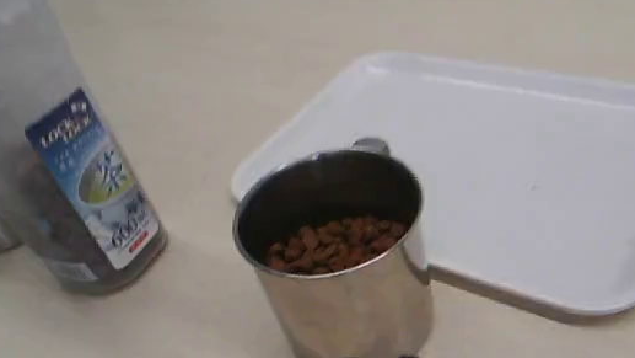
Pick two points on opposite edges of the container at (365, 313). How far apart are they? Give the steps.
True span ≈ 7.0 cm
Opposite edges: (270, 303), (419, 224)
Span in pixels = √((419 - 270)² + (303 - 224)²) = 169 px
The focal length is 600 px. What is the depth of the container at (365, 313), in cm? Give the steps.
Distance = focal length · true span / span in pixels = 600 · 7.0 / 169 = 24.9 cm
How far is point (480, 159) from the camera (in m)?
0.382
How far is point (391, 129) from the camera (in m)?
0.422
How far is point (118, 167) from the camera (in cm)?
32.2
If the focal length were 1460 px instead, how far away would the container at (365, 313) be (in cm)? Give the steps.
Distance = focal length · true span / span in pixels = 1460 · 7.0 / 169 = 60.5 cm
